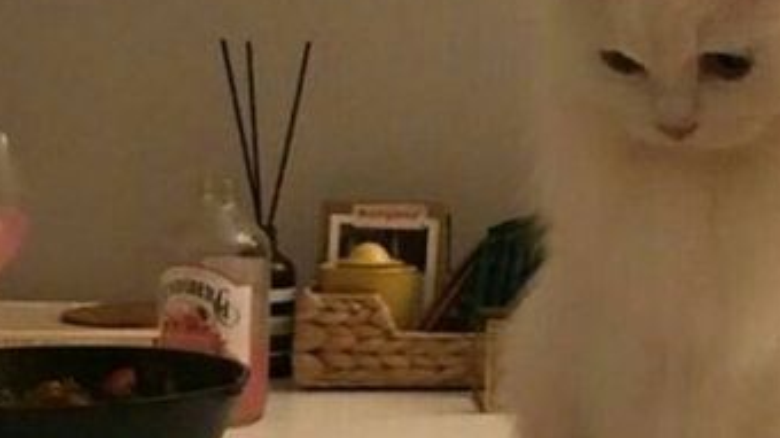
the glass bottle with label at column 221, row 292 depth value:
1.827 meters
